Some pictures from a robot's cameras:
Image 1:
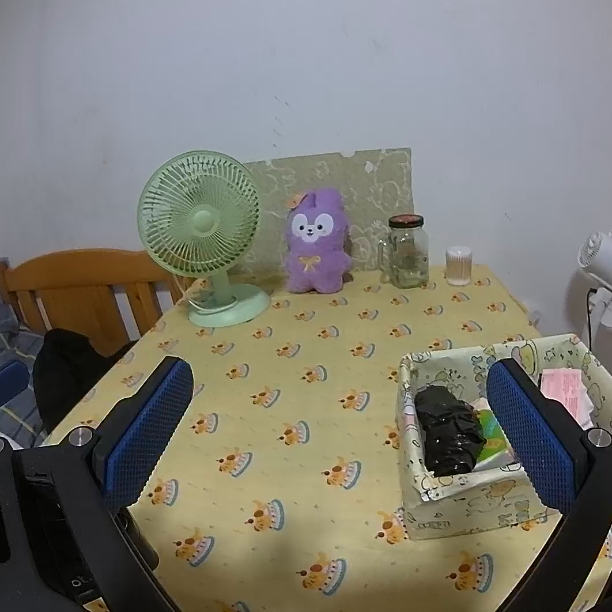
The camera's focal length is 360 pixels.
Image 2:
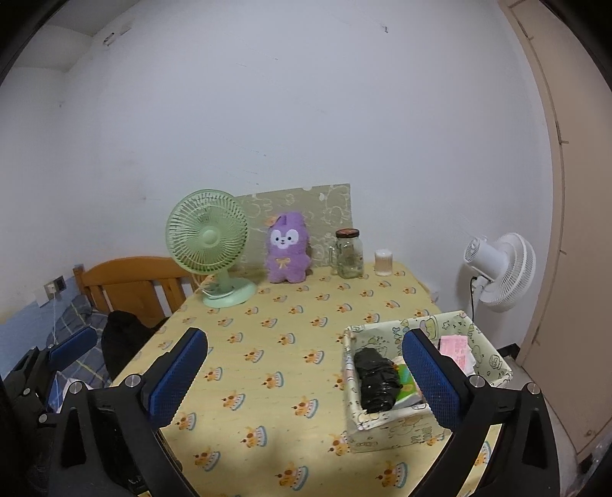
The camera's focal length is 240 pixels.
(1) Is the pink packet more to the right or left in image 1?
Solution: right
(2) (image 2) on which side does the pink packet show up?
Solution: right
